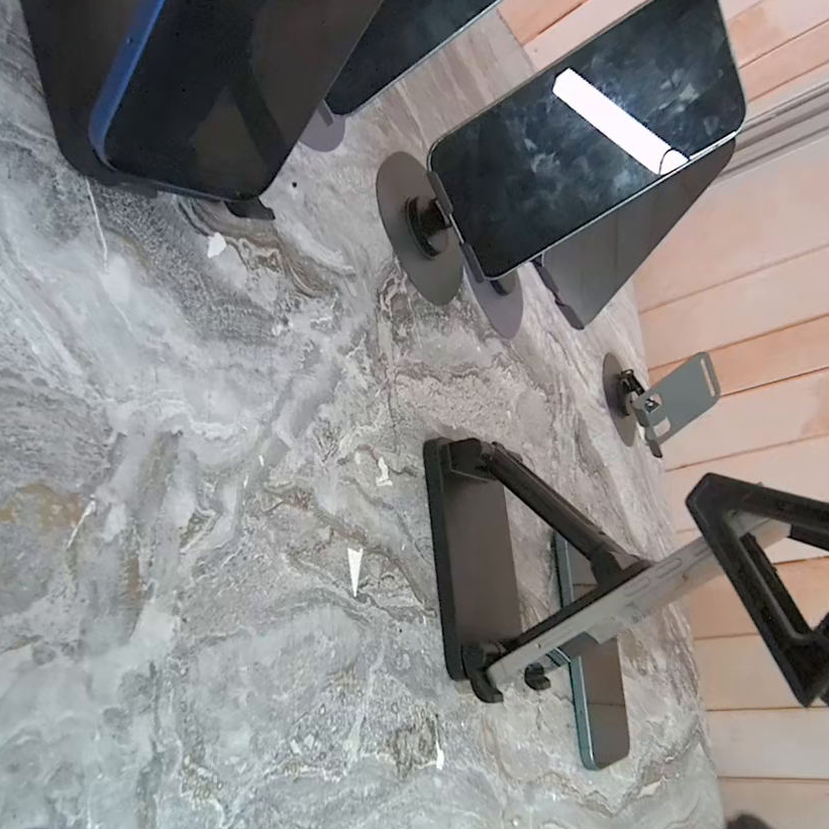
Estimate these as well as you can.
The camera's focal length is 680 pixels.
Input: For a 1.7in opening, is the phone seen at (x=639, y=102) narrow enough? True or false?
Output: False.
